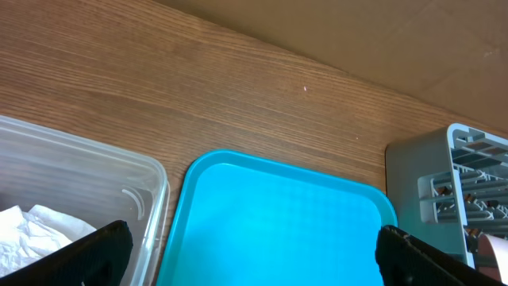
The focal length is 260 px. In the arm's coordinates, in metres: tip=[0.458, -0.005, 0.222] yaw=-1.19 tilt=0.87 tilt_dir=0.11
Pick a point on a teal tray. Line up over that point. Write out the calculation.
Teal tray: pixel (278, 222)
Going straight down, the gripper lands at: (192, 239)
Gap right in the picture ≈ 0.105 m
Gap up in the picture ≈ 0.023 m
Picture right, in the arm's axes = (cos(yaw), sin(yaw)) = (cos(-1.19), sin(-1.19)) = (0.372, -0.928)
Picture up, in the arm's axes = (-sin(yaw), cos(yaw)) = (0.928, 0.372)
Move = gap right × picture right + gap up × picture up = 0.105 × (0.372, -0.928) + 0.023 × (0.928, 0.372) = (0.060, -0.089) m
Goal = tip + move = (0.458, -0.005) + (0.060, -0.089) = (0.518, -0.094) m
Length of the move = √(0.060² + (-0.089)²) = 0.107 m
Lined up before moving (within 0.02 m)? 0.107 ≥ 0.02, so no
